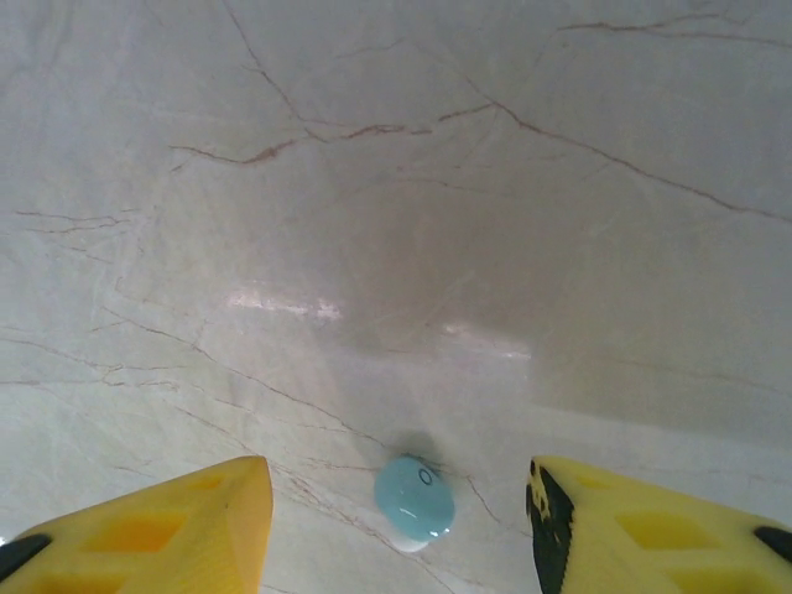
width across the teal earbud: 0.018 metres
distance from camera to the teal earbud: 0.116 metres
